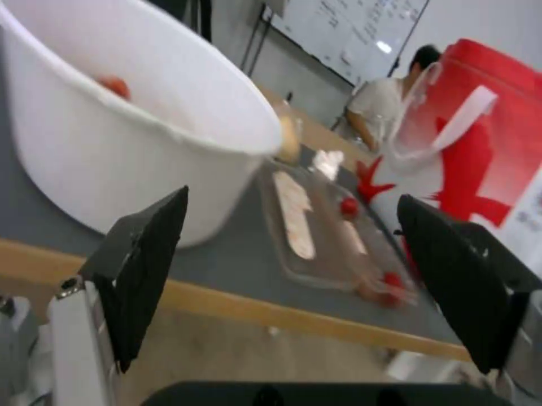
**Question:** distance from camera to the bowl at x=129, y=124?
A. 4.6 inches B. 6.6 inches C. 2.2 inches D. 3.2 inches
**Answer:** B

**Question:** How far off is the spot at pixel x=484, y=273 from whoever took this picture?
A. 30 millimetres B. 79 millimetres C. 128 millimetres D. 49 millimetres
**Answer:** B

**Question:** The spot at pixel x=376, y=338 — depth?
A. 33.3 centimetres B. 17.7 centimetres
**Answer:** A

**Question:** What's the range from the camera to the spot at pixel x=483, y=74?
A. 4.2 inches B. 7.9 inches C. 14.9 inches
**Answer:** C

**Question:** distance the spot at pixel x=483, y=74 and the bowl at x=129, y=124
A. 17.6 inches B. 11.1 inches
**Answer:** A

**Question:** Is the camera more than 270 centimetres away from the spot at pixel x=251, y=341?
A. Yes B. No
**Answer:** B

